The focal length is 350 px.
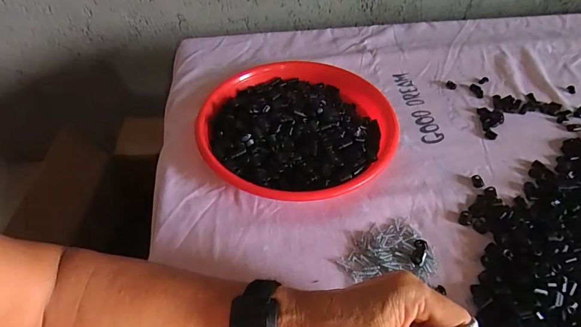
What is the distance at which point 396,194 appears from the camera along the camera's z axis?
1.358ft

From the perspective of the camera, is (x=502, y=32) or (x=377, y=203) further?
(x=502, y=32)

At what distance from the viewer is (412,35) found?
0.639m

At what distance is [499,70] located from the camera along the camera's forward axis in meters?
0.567

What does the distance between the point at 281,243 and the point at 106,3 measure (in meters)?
0.675

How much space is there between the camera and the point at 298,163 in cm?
41.4

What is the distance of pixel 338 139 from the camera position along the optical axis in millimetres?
433

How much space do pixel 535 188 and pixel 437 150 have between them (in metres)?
0.116

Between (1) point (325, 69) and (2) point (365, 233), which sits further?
(1) point (325, 69)

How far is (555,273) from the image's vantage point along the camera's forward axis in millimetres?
331

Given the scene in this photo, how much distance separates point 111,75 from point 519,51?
2.855ft

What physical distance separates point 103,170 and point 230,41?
18.12 inches

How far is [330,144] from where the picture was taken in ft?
1.398

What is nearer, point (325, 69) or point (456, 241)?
point (456, 241)

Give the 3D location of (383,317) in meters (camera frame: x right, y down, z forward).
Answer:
(0.064, 0.106, 0.242)

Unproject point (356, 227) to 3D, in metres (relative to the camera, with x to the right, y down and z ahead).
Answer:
(0.071, 0.069, 0.384)

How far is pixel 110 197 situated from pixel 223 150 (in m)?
0.567

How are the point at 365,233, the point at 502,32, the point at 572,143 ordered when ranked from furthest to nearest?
the point at 502,32 > the point at 572,143 > the point at 365,233

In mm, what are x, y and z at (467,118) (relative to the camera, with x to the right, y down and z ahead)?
(252, -64, 501)

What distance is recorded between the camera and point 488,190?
41.3 cm

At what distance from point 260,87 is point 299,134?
0.135 metres

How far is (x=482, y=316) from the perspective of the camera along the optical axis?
1.033 ft

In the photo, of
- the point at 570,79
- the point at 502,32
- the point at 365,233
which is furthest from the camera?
the point at 502,32
